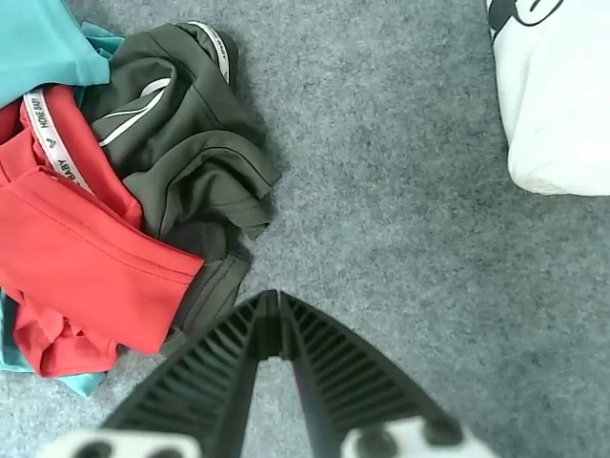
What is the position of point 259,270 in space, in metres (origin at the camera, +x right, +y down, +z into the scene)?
(-0.022, 0.026, 0.257)

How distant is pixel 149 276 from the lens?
209mm

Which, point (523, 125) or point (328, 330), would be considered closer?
point (328, 330)

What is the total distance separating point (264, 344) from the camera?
0.122m

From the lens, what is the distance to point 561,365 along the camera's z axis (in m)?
0.255

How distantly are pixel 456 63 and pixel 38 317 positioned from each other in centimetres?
26.8

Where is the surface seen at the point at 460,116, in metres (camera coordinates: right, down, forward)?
(0.093, -0.062, 0.246)

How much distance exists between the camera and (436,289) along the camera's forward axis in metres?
0.255

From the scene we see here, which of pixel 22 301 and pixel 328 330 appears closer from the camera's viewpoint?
pixel 328 330

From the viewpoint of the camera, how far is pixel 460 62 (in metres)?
0.244

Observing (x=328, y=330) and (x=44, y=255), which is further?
(x=44, y=255)

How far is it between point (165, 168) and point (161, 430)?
6.02 inches

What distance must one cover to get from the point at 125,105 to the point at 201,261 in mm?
91

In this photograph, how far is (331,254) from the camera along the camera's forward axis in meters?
0.257

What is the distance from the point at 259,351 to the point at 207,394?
0.030m

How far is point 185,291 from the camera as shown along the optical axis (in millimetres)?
223

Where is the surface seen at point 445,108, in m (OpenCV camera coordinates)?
(0.084, -0.067, 0.246)

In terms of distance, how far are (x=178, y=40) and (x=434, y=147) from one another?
15.2cm

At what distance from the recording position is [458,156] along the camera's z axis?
0.248 metres

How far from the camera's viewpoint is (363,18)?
0.806 feet
